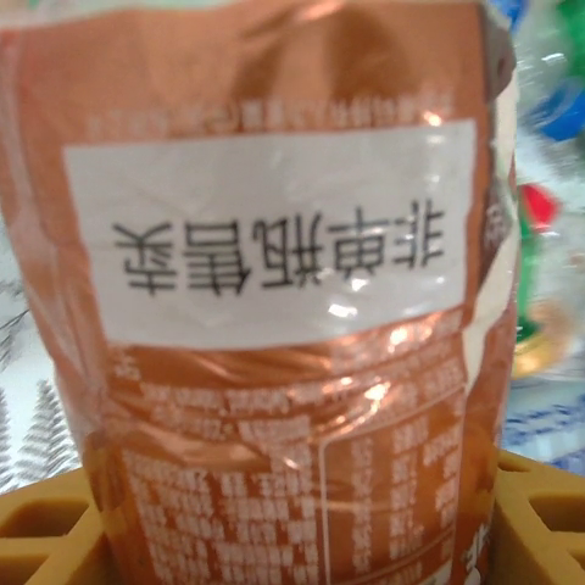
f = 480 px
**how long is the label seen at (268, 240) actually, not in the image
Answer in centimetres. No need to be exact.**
around 4 centimeters

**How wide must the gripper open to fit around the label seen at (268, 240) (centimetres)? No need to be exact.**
around 2 centimeters

